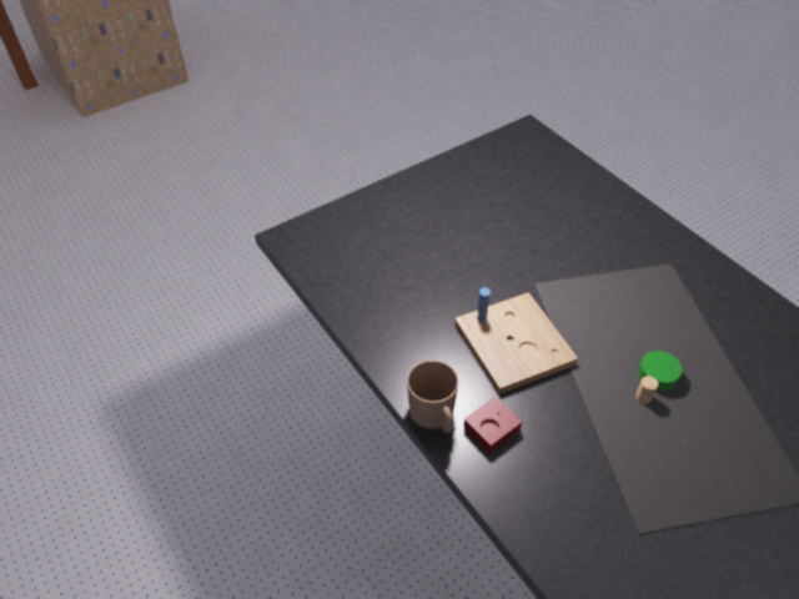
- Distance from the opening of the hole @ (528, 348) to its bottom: 0.2 in
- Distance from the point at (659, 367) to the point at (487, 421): 11.2 in
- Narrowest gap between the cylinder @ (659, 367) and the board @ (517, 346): 3.8 in
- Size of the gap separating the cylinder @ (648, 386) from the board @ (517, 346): 4.0 in
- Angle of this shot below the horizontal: 48°
